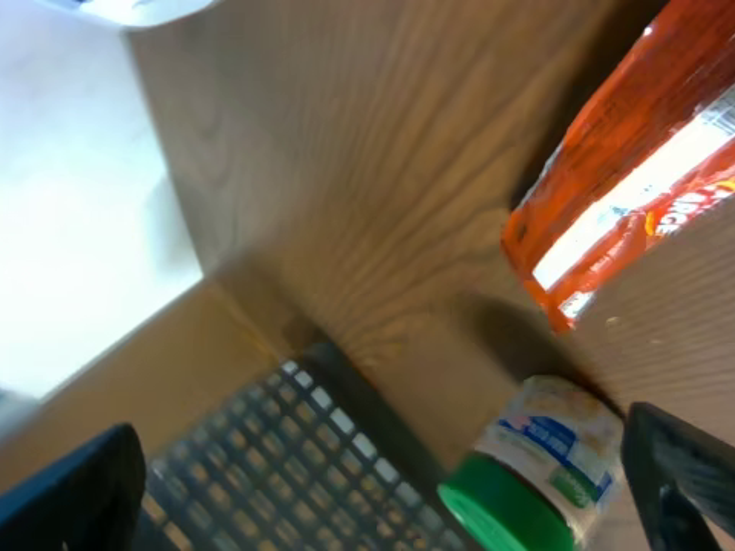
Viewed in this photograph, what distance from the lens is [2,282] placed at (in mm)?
565

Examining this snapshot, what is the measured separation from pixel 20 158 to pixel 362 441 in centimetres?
43.0

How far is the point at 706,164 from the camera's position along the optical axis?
0.113m

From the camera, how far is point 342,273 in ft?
1.298

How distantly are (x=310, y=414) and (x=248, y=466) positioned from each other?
3.08 inches

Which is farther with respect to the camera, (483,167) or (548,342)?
(548,342)

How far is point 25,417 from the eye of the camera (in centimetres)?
85.5

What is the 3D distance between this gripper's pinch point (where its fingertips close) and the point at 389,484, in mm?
476

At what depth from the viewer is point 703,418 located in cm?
20.1

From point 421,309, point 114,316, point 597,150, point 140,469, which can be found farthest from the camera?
point 114,316

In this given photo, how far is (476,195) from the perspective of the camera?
0.711 feet

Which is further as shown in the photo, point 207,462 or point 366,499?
point 366,499

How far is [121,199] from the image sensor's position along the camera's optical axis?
60.7 cm

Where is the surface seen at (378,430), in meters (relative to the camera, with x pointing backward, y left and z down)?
(-0.574, -0.013, 0.179)

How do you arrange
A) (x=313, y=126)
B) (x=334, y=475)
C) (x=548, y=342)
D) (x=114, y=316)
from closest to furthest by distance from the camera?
(x=548, y=342), (x=313, y=126), (x=334, y=475), (x=114, y=316)

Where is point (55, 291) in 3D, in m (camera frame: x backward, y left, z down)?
(-0.658, 0.413, 0.021)

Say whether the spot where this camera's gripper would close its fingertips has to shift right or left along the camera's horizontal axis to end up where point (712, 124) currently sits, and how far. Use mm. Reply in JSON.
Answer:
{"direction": "right", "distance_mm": 74}

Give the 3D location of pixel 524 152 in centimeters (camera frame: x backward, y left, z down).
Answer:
(-18.2, -5.8, -4.5)

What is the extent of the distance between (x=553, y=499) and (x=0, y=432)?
95.2 centimetres

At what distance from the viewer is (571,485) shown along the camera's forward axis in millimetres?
227

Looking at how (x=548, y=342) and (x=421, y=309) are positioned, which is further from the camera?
(x=421, y=309)

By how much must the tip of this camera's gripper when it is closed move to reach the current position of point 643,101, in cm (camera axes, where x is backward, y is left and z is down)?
(-2.1, -6.5, -7.6)

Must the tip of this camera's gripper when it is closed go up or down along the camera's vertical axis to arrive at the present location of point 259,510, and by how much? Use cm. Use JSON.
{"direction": "down", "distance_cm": 19.1}

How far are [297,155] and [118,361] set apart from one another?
756 mm

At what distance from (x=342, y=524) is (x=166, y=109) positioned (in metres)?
0.440

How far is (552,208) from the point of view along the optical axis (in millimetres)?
158

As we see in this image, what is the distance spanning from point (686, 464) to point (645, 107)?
0.083m
